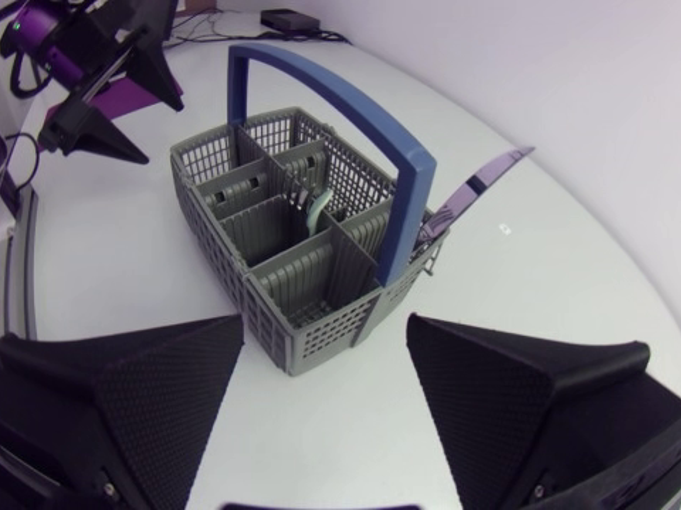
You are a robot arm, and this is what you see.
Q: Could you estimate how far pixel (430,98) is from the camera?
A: 673 mm
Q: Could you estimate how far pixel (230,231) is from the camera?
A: 242 mm
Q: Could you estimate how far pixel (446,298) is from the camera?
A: 349 mm
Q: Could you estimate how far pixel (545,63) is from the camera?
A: 460 mm
